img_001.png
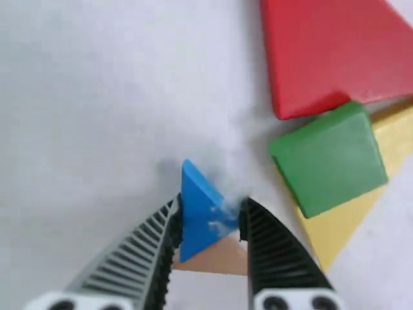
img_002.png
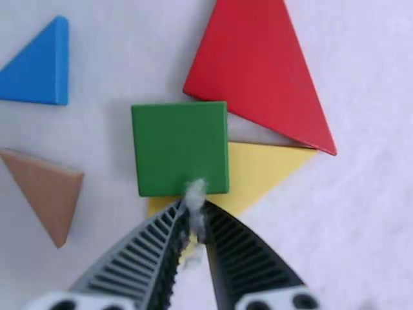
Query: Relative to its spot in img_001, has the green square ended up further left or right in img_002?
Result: Left
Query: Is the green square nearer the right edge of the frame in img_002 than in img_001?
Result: No
